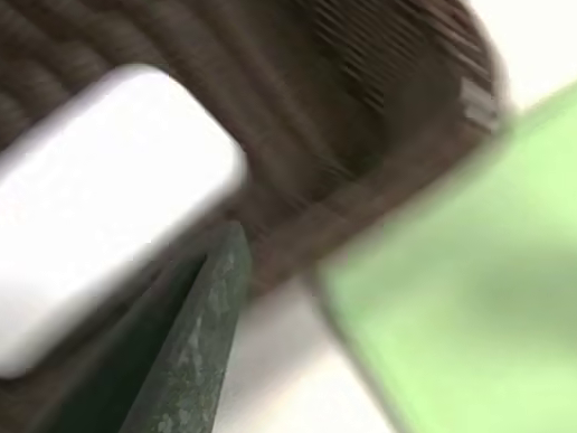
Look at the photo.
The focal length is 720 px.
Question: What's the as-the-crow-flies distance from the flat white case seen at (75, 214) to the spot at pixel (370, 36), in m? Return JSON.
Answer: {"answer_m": 0.134}

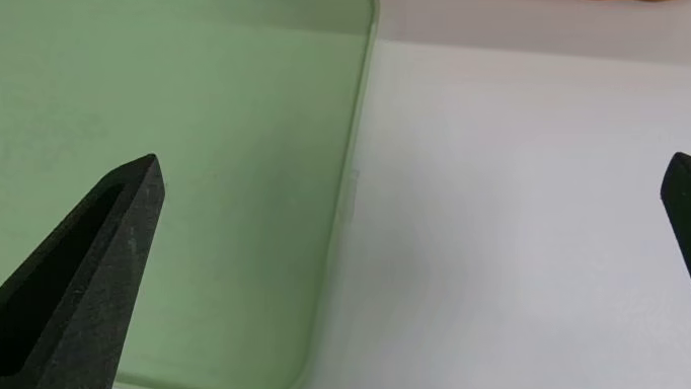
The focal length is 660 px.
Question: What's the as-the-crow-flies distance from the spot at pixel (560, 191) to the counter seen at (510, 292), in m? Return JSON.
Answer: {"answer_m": 0.063}

